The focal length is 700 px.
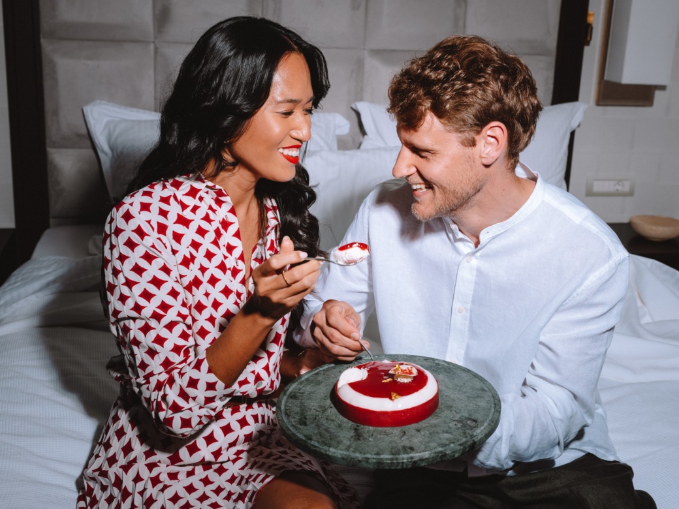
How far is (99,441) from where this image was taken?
1413mm

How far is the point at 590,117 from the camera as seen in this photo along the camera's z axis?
3.09m

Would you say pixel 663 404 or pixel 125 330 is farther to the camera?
pixel 663 404

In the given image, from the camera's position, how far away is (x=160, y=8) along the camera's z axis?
8.66ft

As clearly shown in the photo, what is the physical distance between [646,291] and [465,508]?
4.38ft

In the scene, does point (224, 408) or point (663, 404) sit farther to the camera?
point (663, 404)

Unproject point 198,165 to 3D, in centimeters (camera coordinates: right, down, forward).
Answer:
(-29, -18, 143)

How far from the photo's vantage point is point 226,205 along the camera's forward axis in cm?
140

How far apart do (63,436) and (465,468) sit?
902 mm

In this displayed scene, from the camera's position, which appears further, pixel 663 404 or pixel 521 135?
pixel 663 404

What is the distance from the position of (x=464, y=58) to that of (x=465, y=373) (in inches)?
25.5

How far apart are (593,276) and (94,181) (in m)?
2.10

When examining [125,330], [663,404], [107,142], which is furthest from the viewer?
[107,142]

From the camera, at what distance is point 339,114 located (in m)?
2.79

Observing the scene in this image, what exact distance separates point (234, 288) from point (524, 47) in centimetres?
203

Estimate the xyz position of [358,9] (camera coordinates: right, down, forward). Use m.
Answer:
(0.08, -0.97, 2.75)

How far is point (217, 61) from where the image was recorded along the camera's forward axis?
1347mm

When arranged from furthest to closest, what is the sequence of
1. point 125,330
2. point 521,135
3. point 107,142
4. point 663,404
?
point 107,142
point 663,404
point 521,135
point 125,330

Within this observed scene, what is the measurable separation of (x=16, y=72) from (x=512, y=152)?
202 cm

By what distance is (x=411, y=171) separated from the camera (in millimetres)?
1448

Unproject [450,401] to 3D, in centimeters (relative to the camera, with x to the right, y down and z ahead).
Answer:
(17, 23, 106)

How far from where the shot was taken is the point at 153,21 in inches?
105

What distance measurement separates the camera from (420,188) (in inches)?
57.8
